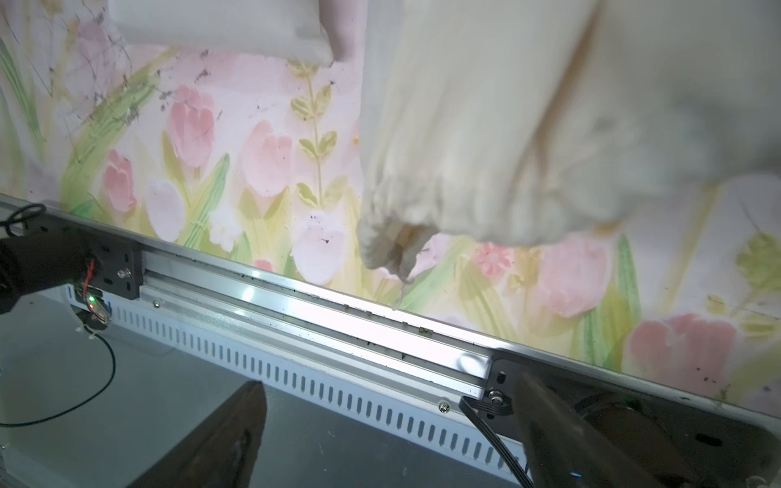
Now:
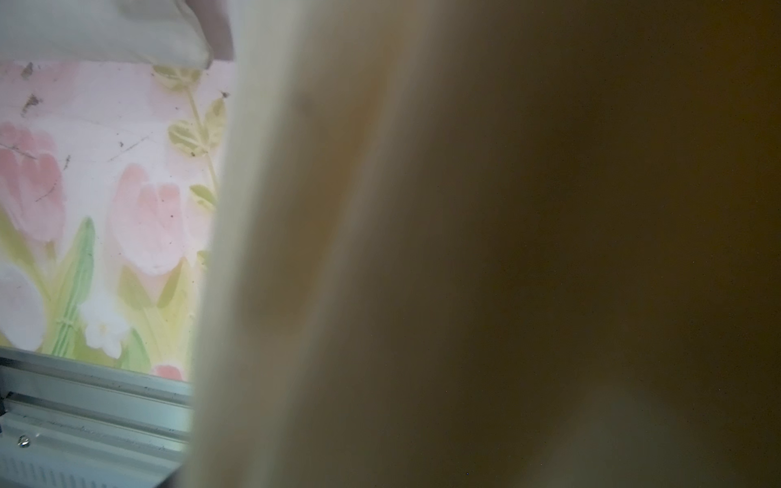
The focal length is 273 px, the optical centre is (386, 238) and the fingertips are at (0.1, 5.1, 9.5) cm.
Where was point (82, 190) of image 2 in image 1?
[226, 134]
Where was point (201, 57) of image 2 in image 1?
[329, 60]
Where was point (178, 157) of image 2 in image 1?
[294, 120]
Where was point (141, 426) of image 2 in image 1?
[237, 302]
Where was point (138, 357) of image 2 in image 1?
[244, 252]
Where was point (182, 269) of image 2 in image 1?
[285, 194]
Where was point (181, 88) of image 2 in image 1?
[303, 75]
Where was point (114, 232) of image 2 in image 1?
[242, 165]
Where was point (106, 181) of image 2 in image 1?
[243, 130]
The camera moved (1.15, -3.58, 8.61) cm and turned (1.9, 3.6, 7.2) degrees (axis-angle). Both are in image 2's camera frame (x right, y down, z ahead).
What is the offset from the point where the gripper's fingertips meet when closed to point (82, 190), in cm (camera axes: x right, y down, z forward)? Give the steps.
In image 1: (226, 134)
Lens distortion: small
Corrected for the turn = (226, 134) rotated by (-1.9, -3.6, -7.2) degrees = (192, 163)
Disparity in x = 192 − 82 = 110 px
Pixels from centre = 192 − 386 = -194 px
Depth = (focal length × move right − pixels from centre × move ahead) / disparity = (273 × 1.15 − (-194) × 8.61) / 110 = (313.95 − (-1670.34)) / 110 = 1984.29 / 110 = 18.0 cm
Right of the camera ≈ -20.1 cm
Down from the camera ≈ -2.9 cm
From the fingertips = (right, down, depth) − fingertips = (-20.1, -2.9, 18.0) − (0.1, 5.1, 9.5) = (-20.2, -8.0, 8.5) cm
Between the fingers? no
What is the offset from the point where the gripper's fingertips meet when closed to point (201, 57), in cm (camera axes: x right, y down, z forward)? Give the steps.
In image 1: (329, 60)
Lens distortion: small
Corrected for the turn = (329, 60) rotated by (-1.9, -3.6, -7.2) degrees = (291, 79)
Disparity in x = 291 − 201 = 90 px
Pixels from centre = 291 − 386 = -95 px
Depth = (focal length × move right − pixels from centre × move ahead) / disparity = (273 × 1.15 − (-95) × 8.61) / 90 = (313.95 − (-817.95)) / 90 = 1131.9 / 90 = 12.6 cm
Right of the camera ≈ -8.6 cm
Down from the camera ≈ -7.8 cm
From the fingertips = (right, down, depth) − fingertips = (-8.6, -7.8, 12.6) − (0.1, 5.1, 9.5) = (-8.7, -12.9, 3.1) cm
Between the fingers? no
